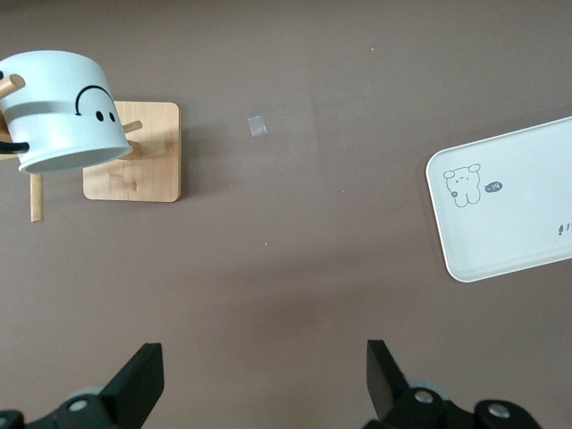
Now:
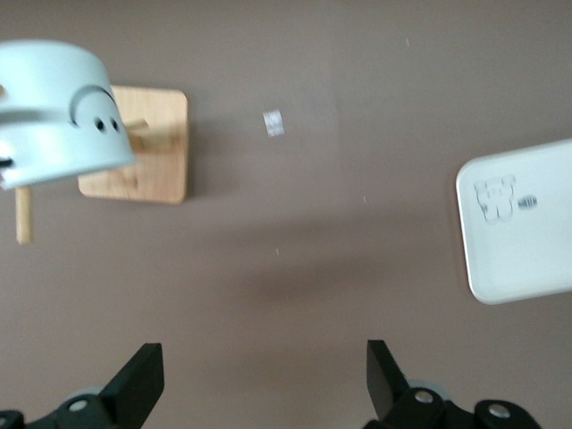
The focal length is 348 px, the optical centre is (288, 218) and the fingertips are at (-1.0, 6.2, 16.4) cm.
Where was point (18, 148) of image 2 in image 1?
[31, 134]
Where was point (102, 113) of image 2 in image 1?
[102, 108]
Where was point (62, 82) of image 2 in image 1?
[69, 82]
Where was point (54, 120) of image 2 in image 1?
[63, 111]
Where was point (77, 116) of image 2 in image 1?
[81, 108]
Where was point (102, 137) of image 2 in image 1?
[102, 126]
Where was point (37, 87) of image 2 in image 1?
[48, 85]
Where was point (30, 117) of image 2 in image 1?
[43, 109]
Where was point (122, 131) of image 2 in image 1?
[119, 124]
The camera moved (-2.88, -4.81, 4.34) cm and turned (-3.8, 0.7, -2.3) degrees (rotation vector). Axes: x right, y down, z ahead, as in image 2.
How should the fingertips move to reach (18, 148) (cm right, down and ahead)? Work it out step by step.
Match in image 1: (31, 134)
Lens distortion: small
Corrected for the turn = (31, 134) rotated by (3.8, -0.7, 2.3) degrees = (23, 98)
Parallax in y = 98 - 148 = -50 px
Pixels from centre = 98 - 218 = -120 px
Depth = (focal length × move down - pixels from centre × move ahead) / parallax = (348 × (-4.81) - (-120) × 4.34) / (-50) = (-1673.88 - (-520.8)) / (-50) = -1153.08 / (-50) = 23.1 cm
Right of the camera ≈ -18.2 cm
Down from the camera ≈ -4.7 cm
Offset = (right, down, depth) - fingertips = (-18.2, -4.7, 23.1) - (-1.0, 6.2, 16.4) = (-17.2, -10.9, 6.7) cm
Between the fingers? no
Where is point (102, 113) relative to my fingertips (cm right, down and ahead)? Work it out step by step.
Match in image 1: (102, 108)
Lens distortion: small
Corrected for the turn = (102, 108) rotated by (3.8, -0.7, 2.3) degrees = (97, 73)
Parallax in y = 73 - 113 = -40 px
Pixels from centre = 73 - 218 = -145 px
Depth = (focal length × move down - pixels from centre × move ahead) / parallax = (348 × (-4.81) - (-145) × 4.34) / (-40) = (-1673.88 - (-629.3)) / (-40) = -1044.58 / (-40) = 26.1 cm
Right of the camera ≈ -14.2 cm
Down from the camera ≈ -7.9 cm
Offset = (right, down, depth) - fingertips = (-14.2, -7.9, 26.1) - (-1.0, 6.2, 16.4) = (-13.2, -14.1, 9.7) cm
Between the fingers? no
